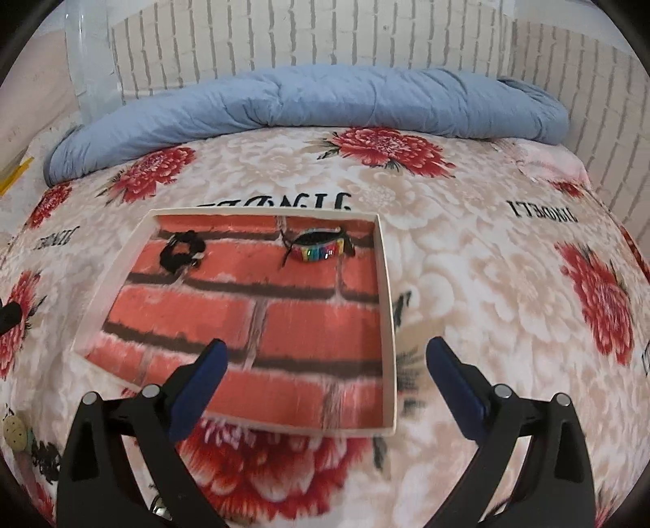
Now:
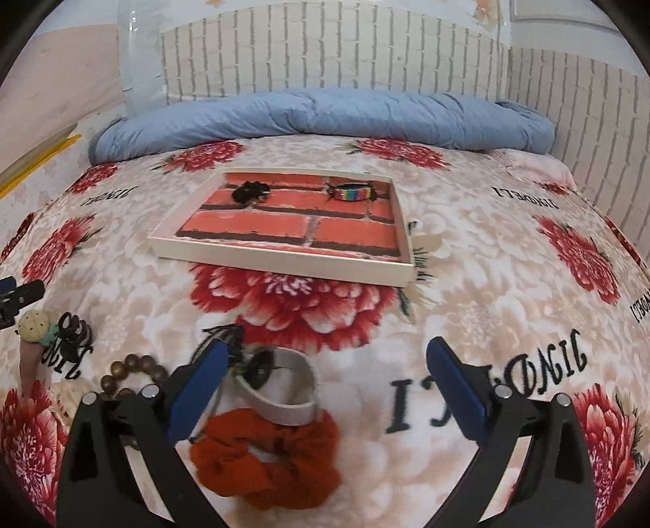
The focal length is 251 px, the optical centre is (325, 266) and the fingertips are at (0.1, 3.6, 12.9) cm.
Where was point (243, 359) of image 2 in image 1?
out of view
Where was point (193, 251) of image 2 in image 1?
[118, 368]
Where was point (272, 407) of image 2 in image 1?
out of view
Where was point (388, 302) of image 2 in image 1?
[358, 455]
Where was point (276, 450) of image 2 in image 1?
out of view
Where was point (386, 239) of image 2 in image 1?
[363, 341]
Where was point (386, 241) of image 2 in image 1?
[364, 346]
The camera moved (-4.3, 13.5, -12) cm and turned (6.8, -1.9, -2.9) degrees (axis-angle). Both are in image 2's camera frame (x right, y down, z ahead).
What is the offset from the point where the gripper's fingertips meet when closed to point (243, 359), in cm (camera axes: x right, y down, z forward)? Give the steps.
Same point in image 1: out of view, so can't triangulate
Depth by eye ≈ 16.7 cm
Right of the camera ≈ -6.0 cm
Down from the camera ≈ 6.8 cm
From the fingertips = (right, down, depth) − fingertips = (-6.0, 6.8, 16.7) − (0.1, 3.6, 12.9) = (-6.1, 3.2, 3.8) cm
Between the fingers? no
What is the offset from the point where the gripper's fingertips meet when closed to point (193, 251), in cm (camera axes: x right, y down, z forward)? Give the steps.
Same point in image 1: (118, 368)
Lens distortion: too large to triangulate
Depth by eye ≈ 27.5 cm
Right of the camera ≈ -16.1 cm
Down from the camera ≈ -1.8 cm
From the fingertips = (right, down, depth) − fingertips = (-16.1, -1.8, 27.5) − (0.1, 3.6, 12.9) = (-16.2, -5.4, 14.6) cm
Between the fingers? no
